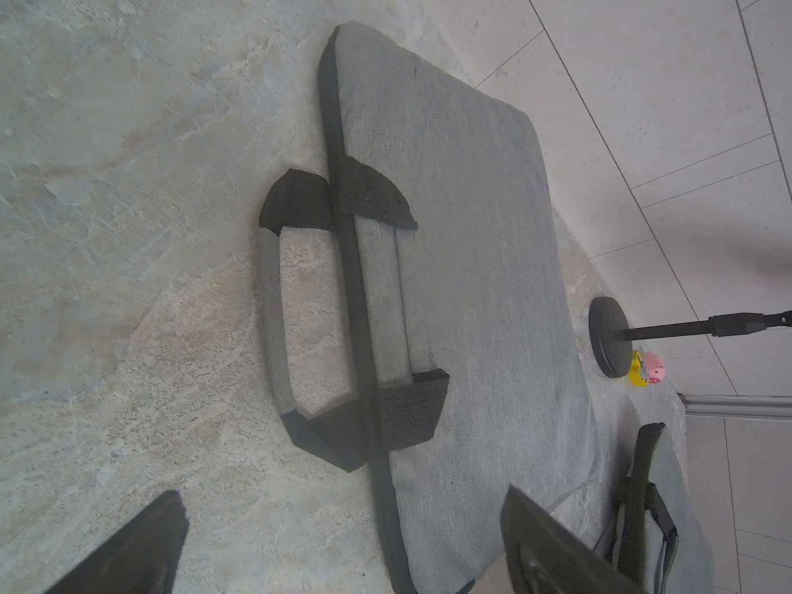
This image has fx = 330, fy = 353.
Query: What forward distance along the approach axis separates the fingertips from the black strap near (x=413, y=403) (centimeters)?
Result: Around 9.8 centimeters forward.
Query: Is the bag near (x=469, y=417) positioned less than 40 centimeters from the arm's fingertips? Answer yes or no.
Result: Yes
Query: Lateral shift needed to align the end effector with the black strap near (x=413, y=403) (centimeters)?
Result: Probably 4.1 centimeters right.
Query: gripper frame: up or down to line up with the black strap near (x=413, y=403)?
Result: It's down.
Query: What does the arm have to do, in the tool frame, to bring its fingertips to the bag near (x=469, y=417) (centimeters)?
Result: Move 8.6 centimeters right, 8.4 centimeters down and 11.5 centimeters forward.
